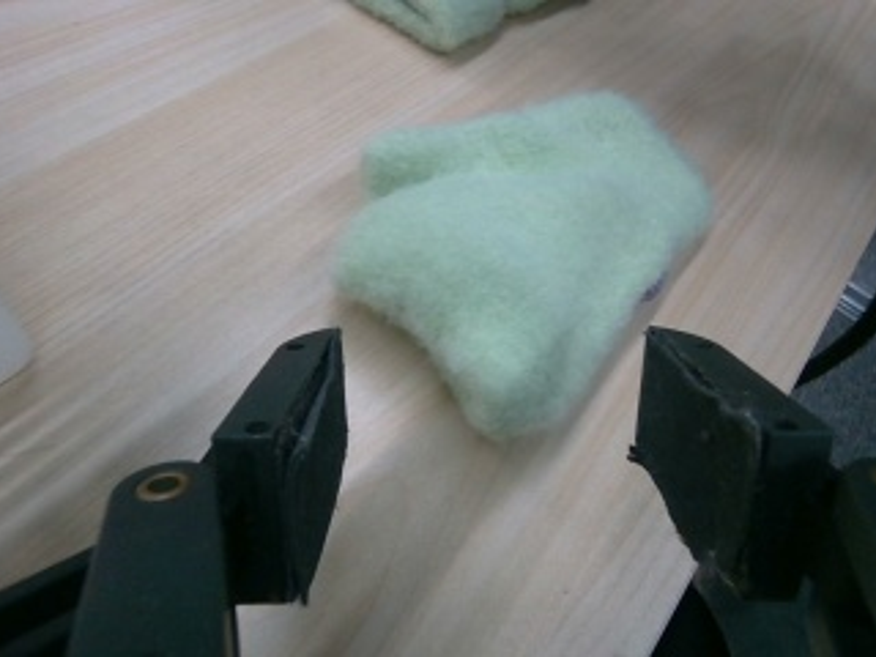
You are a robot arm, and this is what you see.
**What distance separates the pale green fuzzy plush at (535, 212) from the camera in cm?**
Approximately 13.3 centimeters

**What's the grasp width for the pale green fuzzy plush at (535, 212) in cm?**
Approximately 7.3 centimeters

